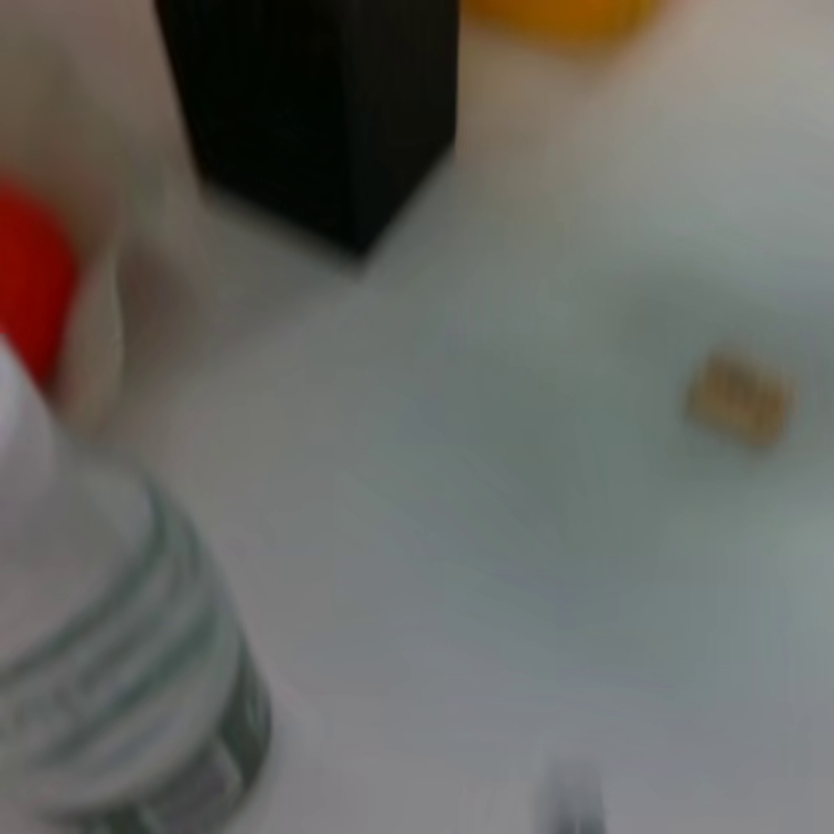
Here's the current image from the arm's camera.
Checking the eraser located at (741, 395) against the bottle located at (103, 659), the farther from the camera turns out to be the eraser.
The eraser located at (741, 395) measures 1.4 in across.
